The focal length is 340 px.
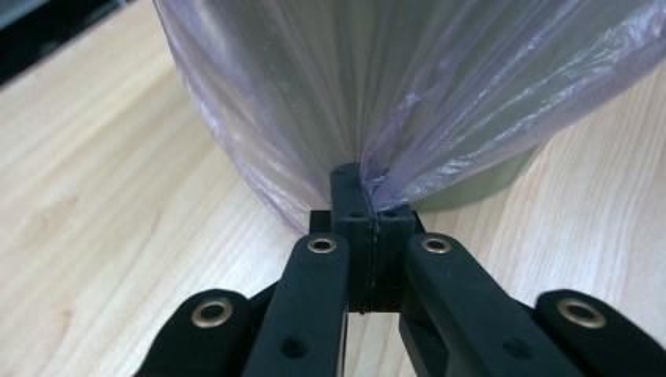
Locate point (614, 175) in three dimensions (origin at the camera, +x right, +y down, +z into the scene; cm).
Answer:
(14.0, -0.7, 16.8)

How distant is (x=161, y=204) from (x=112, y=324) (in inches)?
2.65

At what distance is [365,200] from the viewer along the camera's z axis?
9.5 cm

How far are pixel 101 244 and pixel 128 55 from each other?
0.652 feet

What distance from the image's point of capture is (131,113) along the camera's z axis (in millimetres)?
255

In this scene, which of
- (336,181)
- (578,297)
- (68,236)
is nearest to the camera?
(578,297)

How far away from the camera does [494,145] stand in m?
0.121

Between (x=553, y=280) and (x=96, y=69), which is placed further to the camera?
(x=96, y=69)

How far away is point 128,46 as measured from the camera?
316 mm

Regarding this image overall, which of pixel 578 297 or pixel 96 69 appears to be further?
pixel 96 69

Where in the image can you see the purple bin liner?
[440, 102]

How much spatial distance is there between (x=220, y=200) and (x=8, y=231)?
135 mm

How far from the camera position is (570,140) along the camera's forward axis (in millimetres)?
184

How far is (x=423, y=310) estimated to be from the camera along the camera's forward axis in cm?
7.4

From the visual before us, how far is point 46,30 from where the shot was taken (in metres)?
1.667

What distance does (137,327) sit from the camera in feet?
0.521

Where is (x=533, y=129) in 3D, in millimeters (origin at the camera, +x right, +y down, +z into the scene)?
(75, -22, 128)

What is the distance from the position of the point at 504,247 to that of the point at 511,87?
0.072 metres
